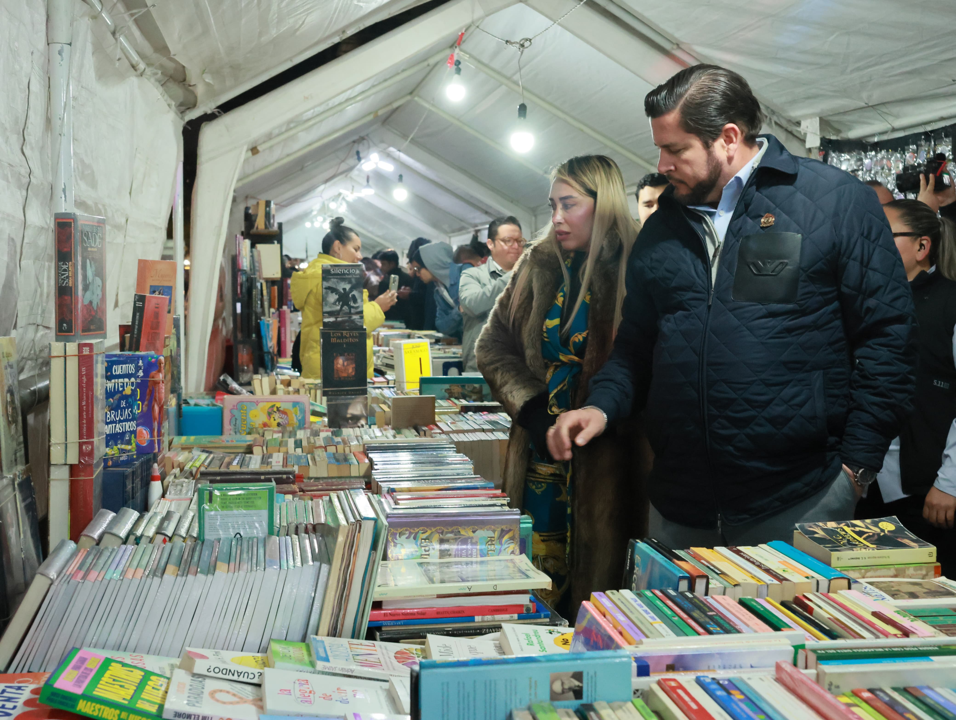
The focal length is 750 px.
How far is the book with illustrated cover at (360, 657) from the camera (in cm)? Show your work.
Edge pixels: (310, 646), (425, 656)
Real size ≈ 19.9 cm
Size in pixels = √((425 − 310)² + (656 − 646)²) = 115 px
Depth = focal length × real size / size in pixels = 750 × 19.9 / 115 = 129.8 cm
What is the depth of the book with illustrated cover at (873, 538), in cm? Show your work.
Edge pixels: (794, 546), (920, 538)
Real size ≈ 22.3 cm
Size in pixels = √((920 − 794)² + (546 − 538)²) = 126 px
Depth = focal length × real size / size in pixels = 750 × 22.3 / 126 = 132.7 cm
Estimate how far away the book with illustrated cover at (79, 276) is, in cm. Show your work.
Edge pixels: (76, 212), (78, 340)
Real size ≈ 29.3 cm
Size in pixels = √((78 − 76)² + (340 − 212)²) = 128 px
Depth = focal length × real size / size in pixels = 750 × 29.3 / 128 = 171.7 cm
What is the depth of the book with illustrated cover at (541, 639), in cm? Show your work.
Edge pixels: (499, 638), (570, 642)
Real size ≈ 12.2 cm
Size in pixels = √((570 − 499)² + (642 − 638)²) = 71 px
Depth = focal length × real size / size in pixels = 750 × 12.2 / 71 = 128.9 cm
